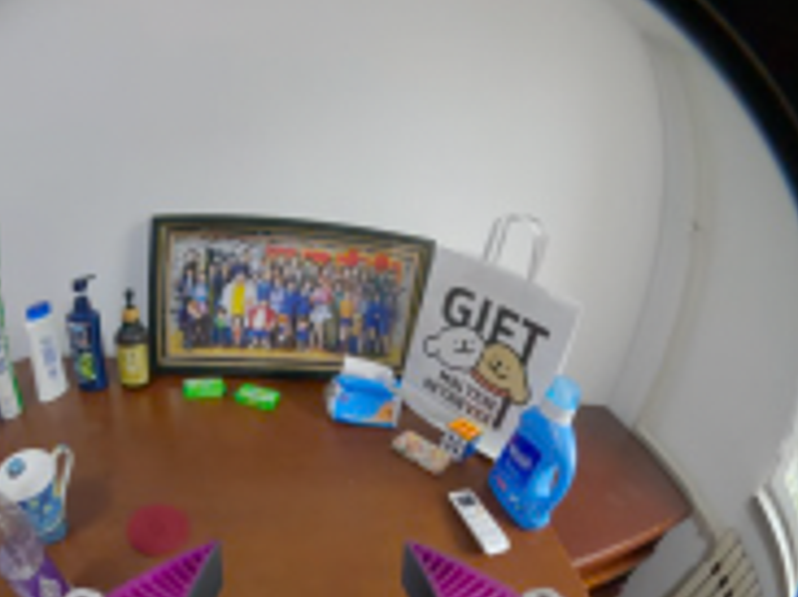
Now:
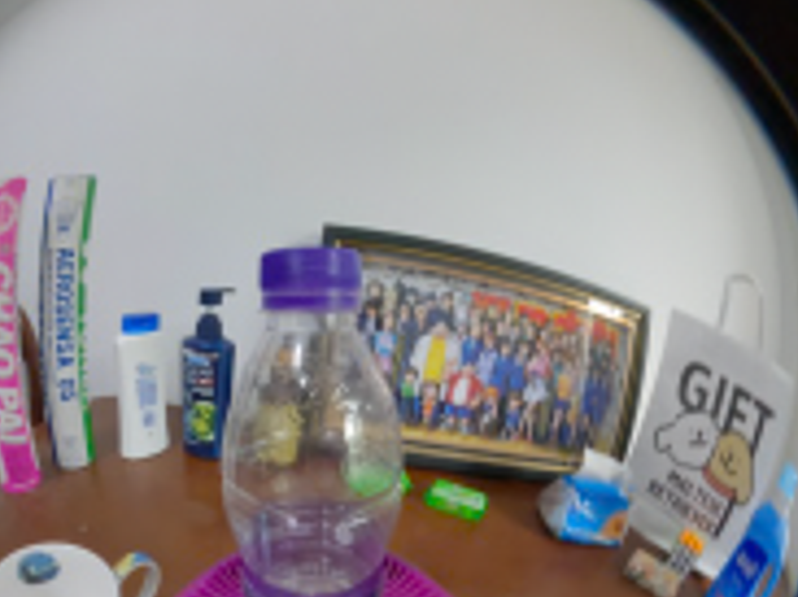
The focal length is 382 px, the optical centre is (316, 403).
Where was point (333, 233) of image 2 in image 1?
[159, 220]
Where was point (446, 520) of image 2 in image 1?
[249, 411]
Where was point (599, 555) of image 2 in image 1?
[374, 434]
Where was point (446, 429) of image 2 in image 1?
[253, 347]
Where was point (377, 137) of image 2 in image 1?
[193, 136]
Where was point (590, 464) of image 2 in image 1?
[351, 366]
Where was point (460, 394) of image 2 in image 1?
[259, 321]
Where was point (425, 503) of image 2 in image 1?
[234, 400]
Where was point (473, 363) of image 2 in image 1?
[266, 299]
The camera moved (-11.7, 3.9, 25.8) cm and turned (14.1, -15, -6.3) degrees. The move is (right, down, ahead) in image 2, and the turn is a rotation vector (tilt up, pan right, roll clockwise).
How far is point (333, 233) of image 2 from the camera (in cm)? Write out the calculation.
In image 1: (159, 220)
Lens distortion: too large to triangulate
Depth by eye ≈ 51.8 cm
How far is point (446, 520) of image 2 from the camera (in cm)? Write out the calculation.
In image 1: (249, 411)
Lens distortion: too large to triangulate
Depth by eye ≈ 45.6 cm
